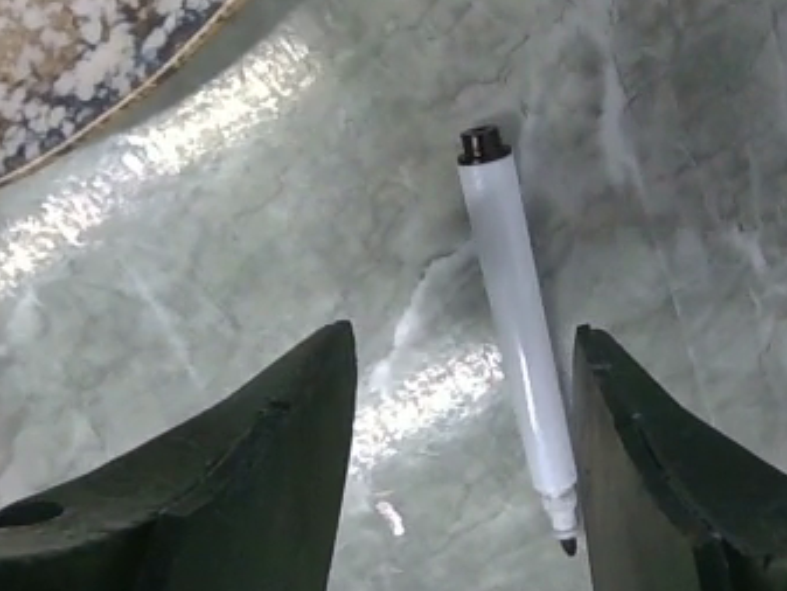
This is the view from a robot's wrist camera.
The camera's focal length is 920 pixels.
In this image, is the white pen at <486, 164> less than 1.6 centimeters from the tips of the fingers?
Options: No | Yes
No
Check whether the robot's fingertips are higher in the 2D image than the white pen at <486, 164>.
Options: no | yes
no
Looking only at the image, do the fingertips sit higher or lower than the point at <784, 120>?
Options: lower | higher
lower
